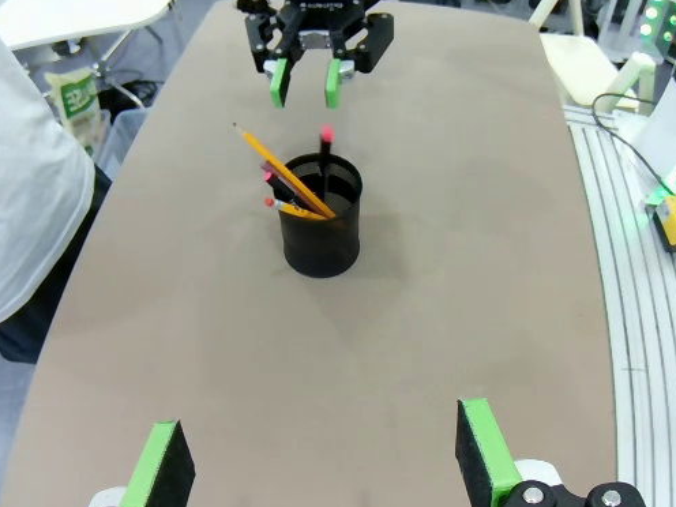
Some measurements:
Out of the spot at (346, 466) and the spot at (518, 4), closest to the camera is the spot at (346, 466).
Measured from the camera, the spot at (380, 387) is 45.0 centimeters away.
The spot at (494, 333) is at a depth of 47.8 centimeters.
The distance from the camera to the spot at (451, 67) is 71.6 centimeters.
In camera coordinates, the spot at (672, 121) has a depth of 68.9 centimeters.
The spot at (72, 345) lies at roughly 47.3 centimeters from the camera.
